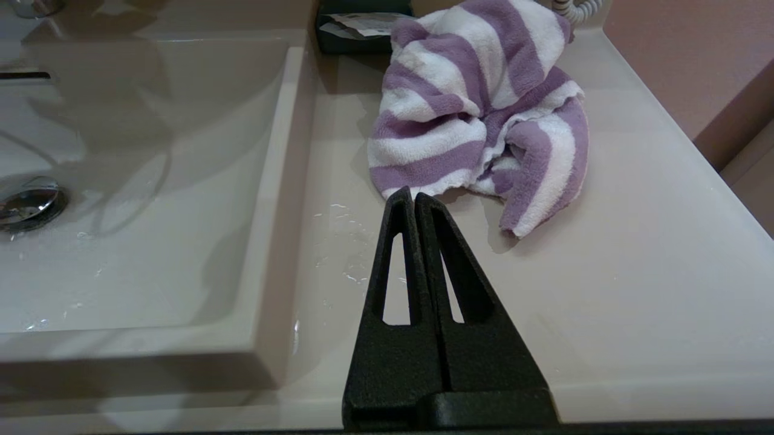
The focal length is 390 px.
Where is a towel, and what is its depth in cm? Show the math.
Position in the image: (482, 125)
Edges: (383, 87), (588, 132)
Apparent size = √((588 − 383)² + (132 − 87)²) = 210 px
Real size ≈ 16.6 cm
Depth = focal length × real size / apparent size = 390 × 16.6 / 210 = 30.8 cm
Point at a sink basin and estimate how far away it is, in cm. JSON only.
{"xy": [143, 283], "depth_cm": 32.0}
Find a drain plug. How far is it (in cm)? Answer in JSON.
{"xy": [33, 198], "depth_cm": 38.9}
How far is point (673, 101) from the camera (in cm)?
57.6
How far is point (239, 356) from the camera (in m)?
0.198
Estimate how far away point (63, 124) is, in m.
0.424
